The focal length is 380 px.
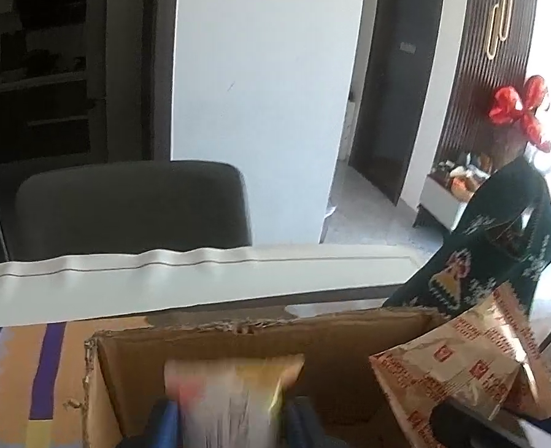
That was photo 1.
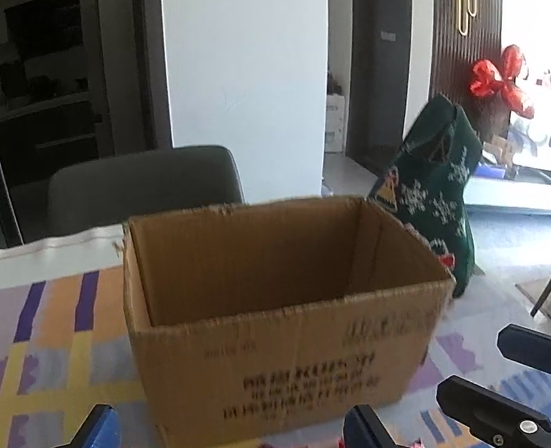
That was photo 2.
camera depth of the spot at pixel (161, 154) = 688mm
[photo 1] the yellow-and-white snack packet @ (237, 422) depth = 97mm
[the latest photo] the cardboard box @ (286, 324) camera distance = 220mm
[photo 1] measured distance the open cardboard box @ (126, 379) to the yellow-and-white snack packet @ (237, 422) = 131mm
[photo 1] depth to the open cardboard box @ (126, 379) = 198mm
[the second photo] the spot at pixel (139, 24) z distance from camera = 1155mm
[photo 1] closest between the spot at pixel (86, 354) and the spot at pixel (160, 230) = the spot at pixel (86, 354)
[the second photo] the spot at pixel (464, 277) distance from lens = 442mm
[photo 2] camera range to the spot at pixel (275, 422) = 275mm
